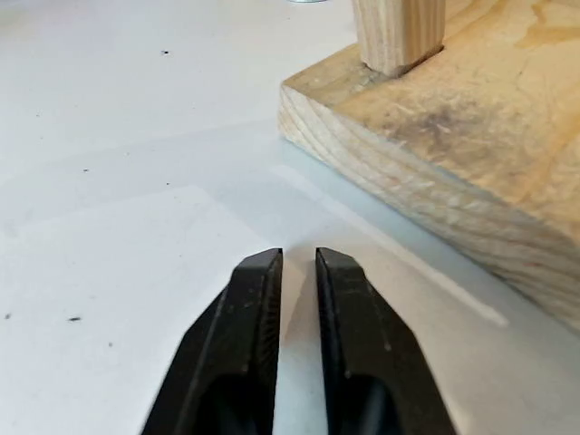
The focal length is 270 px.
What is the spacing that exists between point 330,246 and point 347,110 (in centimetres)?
5.0

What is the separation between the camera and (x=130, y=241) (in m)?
0.101

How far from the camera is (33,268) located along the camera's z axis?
0.096 m

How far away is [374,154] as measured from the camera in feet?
0.316

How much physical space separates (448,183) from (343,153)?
4.1 cm

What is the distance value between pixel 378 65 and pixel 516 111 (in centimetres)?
5.3

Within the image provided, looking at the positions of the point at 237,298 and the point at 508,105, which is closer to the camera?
the point at 237,298

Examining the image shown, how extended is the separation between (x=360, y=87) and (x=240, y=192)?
0.063 meters

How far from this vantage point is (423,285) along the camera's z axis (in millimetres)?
88

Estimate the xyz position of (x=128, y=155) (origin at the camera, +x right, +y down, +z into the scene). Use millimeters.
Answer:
(-76, -37, 124)

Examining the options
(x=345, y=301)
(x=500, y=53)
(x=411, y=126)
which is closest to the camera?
(x=345, y=301)

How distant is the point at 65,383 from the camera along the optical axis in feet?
0.245

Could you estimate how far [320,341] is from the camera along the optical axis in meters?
0.078

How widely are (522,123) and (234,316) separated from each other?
0.107 m

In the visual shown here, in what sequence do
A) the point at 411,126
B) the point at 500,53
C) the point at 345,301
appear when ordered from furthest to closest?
1. the point at 500,53
2. the point at 411,126
3. the point at 345,301

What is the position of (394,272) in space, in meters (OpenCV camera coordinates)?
(0.033, 0.012, 0.092)

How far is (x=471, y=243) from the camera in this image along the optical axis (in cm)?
8.9

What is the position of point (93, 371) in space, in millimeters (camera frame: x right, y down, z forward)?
(-56, 37, 77)

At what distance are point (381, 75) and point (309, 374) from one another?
0.372ft

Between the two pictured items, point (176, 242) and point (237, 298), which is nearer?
point (237, 298)

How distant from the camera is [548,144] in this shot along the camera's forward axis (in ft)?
0.269

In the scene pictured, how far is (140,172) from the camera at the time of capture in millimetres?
119

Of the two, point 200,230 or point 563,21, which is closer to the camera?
point 200,230
